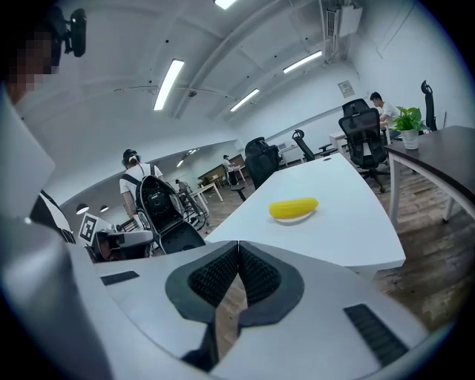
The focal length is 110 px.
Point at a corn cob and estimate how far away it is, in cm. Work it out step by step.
Position in the image: (293, 208)
Edges: (269, 212), (317, 205)
Span in the image = sqrt((317 - 269)**2 + (212 - 205)**2) = 49 px
True span ~ 14.9 cm
Distance = focal length * true span / span in the image = 110 * 14.9 / 49 = 33.4 cm
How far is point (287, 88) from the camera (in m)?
3.184
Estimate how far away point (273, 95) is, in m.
3.581
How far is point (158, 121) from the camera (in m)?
2.809
